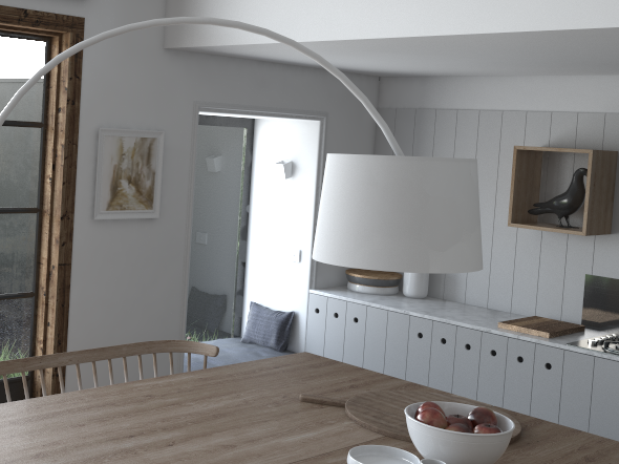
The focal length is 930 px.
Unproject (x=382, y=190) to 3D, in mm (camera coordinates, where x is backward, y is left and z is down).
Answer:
(-2382, -180, -105)

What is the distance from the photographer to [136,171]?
482 centimetres

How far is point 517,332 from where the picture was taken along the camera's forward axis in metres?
5.18

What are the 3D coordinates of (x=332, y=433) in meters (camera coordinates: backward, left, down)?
(-3.15, -0.07, 0.66)

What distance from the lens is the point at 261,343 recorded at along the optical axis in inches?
241

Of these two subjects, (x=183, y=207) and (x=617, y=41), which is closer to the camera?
(x=617, y=41)

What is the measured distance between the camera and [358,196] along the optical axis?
2407 mm

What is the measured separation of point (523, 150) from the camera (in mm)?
5416

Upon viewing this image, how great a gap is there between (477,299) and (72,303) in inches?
100

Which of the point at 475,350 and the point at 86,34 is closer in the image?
the point at 86,34

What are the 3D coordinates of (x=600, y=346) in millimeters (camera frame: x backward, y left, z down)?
(-4945, -1436, 566)

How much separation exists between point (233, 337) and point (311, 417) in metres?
3.15

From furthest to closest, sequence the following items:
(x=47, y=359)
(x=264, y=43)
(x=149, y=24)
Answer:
(x=264, y=43) > (x=47, y=359) > (x=149, y=24)

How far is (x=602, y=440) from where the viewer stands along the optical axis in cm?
337

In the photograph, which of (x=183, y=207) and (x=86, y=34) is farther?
(x=183, y=207)

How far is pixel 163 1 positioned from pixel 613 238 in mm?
2761

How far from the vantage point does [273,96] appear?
5.56 metres

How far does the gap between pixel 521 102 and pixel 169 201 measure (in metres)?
2.18

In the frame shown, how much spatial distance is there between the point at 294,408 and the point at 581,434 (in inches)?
38.8

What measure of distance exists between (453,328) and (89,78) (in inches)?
95.7

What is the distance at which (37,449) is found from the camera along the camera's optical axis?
2698mm

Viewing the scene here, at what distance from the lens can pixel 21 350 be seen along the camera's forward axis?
4597 millimetres

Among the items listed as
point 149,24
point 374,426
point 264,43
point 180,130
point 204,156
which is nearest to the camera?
point 149,24
